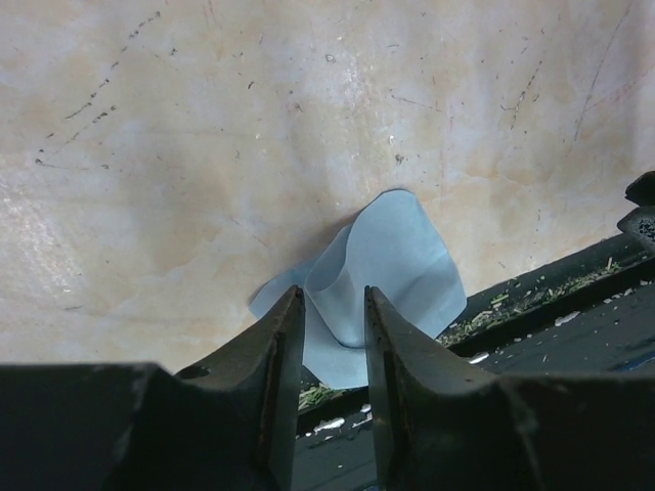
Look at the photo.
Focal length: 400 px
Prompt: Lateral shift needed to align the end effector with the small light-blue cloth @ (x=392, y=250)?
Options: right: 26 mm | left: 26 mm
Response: right: 26 mm

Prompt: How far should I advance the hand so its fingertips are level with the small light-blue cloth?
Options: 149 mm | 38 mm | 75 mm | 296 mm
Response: 38 mm

